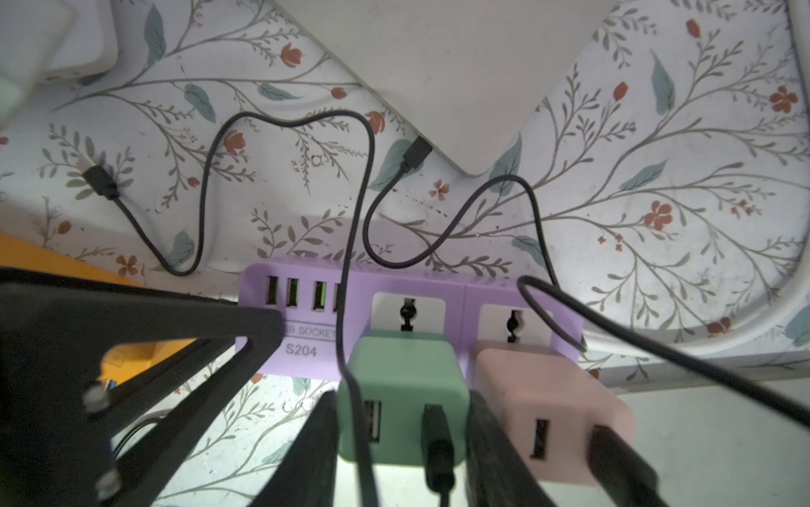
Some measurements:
If you want to line up with the purple power strip at <307, 342>, is it a left or a right move? -> left
what depth is the purple power strip at <307, 342> at
A rough figure will do. Don't use digits. -> five inches
